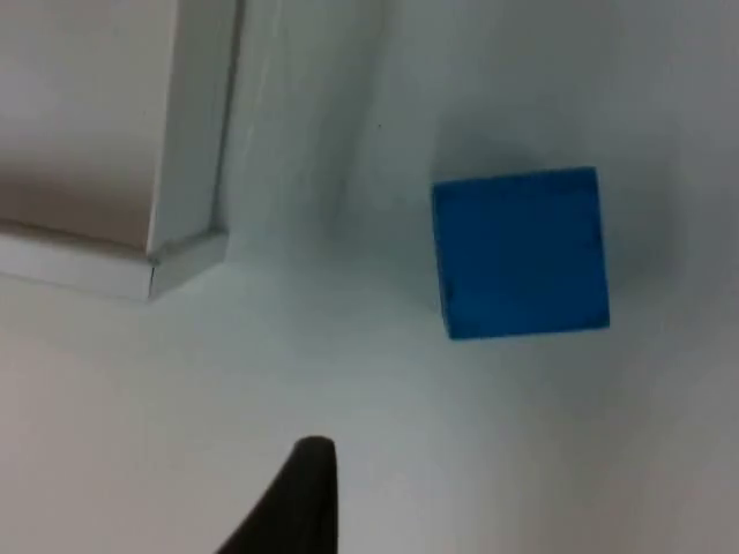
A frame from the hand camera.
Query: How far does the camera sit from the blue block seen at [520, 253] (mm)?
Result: Approx. 212 mm.
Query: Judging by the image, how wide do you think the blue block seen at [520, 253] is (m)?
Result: Approx. 0.05 m.
